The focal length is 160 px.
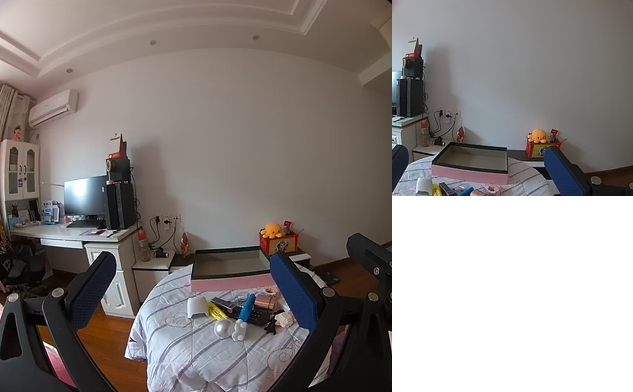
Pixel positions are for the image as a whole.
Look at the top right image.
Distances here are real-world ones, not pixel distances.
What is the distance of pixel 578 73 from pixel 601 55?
1.499 ft

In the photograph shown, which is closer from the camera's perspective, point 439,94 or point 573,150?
point 439,94

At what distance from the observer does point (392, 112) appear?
1324mm

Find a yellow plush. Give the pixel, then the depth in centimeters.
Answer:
(539, 136), 150.5 centimeters

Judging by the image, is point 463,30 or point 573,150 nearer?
point 463,30

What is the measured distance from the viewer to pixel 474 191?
399 millimetres

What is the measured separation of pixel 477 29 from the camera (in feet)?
5.346

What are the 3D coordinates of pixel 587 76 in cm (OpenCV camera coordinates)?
(90.0, -23.9, 175.0)

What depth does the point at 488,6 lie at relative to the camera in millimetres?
1635

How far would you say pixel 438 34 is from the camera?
159.2cm

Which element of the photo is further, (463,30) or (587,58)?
(587,58)

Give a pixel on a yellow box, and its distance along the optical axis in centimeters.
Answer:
[437, 192], 37.7 centimeters

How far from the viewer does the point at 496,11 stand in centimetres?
164.4

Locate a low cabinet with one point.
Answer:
[531,161]

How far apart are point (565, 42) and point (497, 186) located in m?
1.684

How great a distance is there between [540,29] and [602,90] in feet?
3.370

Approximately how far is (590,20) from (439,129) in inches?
89.10

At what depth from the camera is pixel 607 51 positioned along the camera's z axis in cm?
177.3

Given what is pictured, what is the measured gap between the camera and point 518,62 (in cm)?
167.5

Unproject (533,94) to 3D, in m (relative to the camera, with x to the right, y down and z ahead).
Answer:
(0.223, -0.040, 1.695)
